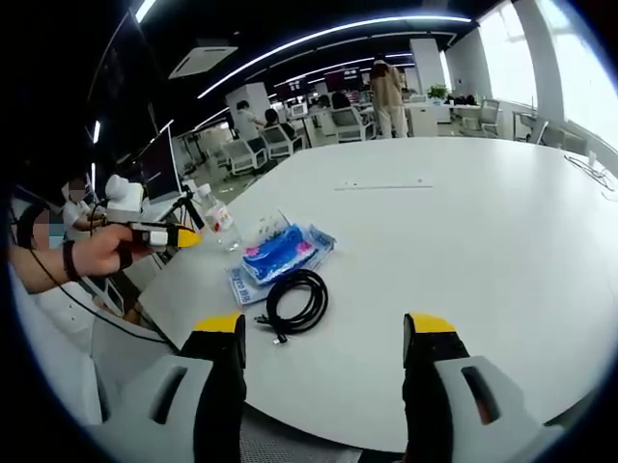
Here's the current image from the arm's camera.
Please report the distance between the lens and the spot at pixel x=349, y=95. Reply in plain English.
2.38 metres, roughly.
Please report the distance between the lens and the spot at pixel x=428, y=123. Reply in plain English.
2.46 metres, roughly.
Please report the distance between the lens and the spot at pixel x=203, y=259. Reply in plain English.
0.48 metres, roughly.
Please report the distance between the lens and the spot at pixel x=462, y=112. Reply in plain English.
2.47 metres, roughly.
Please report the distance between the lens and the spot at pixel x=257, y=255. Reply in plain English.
0.37 metres, roughly.
